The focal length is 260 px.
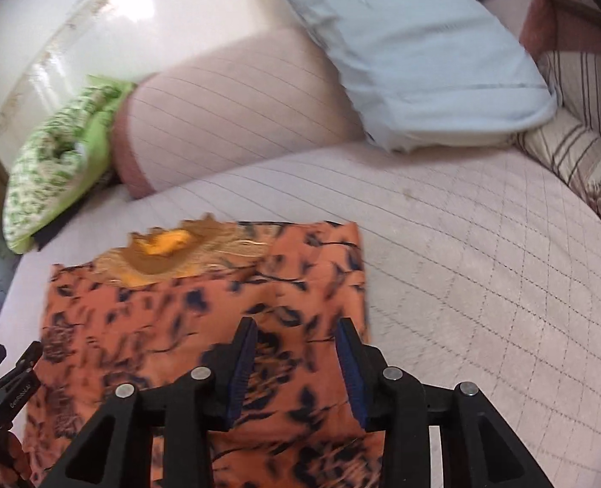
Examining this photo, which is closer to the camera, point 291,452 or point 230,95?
point 291,452

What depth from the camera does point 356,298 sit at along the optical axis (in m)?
0.183

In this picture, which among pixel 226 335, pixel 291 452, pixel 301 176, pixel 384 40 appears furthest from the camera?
pixel 301 176

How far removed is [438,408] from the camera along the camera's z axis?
61mm

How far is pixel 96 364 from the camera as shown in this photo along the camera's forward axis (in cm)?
19.0

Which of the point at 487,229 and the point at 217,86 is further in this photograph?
the point at 217,86

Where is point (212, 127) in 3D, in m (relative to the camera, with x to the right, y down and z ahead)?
(-0.146, -0.196, 0.389)

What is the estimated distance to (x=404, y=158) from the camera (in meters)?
0.333

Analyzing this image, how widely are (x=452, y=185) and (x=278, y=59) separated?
32.2 centimetres

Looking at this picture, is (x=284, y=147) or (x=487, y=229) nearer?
(x=487, y=229)

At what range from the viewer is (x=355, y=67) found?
26.0cm

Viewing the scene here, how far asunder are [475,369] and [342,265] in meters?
0.140

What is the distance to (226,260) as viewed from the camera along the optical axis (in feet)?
0.849

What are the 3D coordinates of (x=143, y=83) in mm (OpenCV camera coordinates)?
(-312, -328, 385)

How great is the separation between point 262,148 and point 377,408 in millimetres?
410

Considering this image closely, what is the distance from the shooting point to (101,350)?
201 millimetres

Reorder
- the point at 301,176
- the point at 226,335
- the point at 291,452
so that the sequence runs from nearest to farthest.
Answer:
the point at 291,452 → the point at 226,335 → the point at 301,176

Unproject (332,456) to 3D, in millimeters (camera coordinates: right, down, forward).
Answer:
(23, 141, 131)

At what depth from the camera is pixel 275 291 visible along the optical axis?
0.668ft

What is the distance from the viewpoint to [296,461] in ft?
0.436

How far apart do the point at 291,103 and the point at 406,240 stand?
277 mm

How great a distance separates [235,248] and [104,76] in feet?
2.288

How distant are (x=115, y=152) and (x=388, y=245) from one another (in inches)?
20.43
